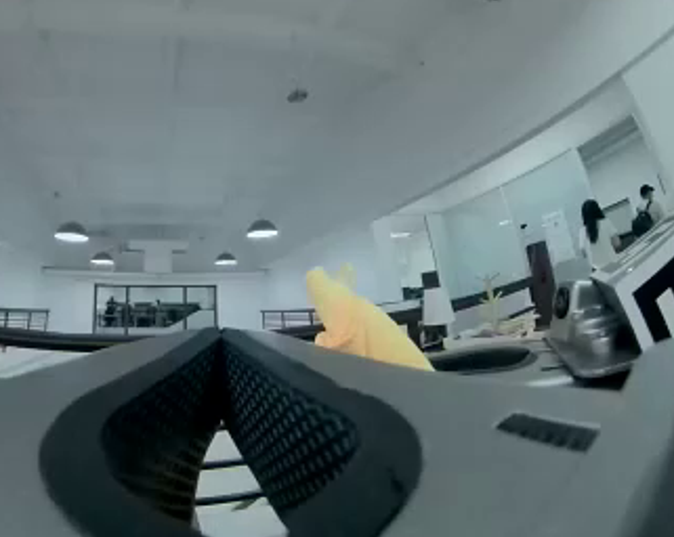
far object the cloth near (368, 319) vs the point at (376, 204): The point at (376, 204)
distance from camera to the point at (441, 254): 18.7 feet
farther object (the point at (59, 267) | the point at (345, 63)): The point at (59, 267)
